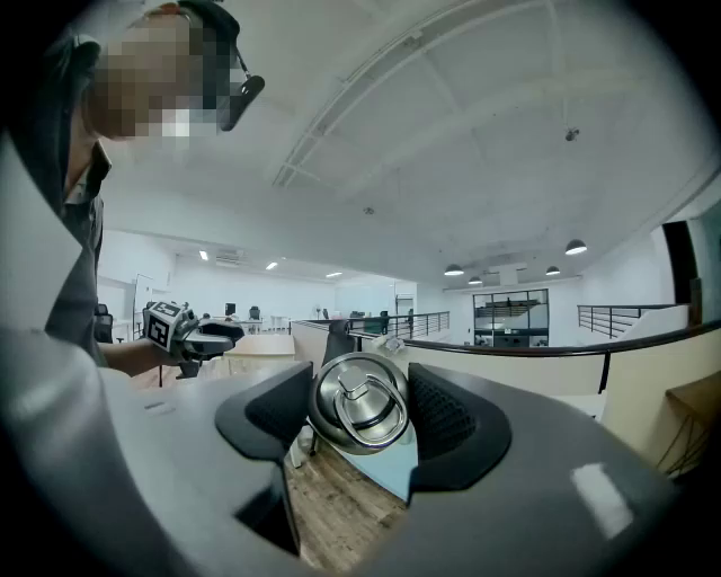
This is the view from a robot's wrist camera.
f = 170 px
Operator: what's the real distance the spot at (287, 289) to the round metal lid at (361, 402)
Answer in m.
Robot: 6.09
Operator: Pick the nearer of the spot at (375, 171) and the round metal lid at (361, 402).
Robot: round metal lid at (361, 402)
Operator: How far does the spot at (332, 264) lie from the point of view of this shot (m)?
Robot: 3.34
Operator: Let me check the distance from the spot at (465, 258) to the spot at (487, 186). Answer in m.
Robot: 3.33
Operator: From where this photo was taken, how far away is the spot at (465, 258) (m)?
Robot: 5.44
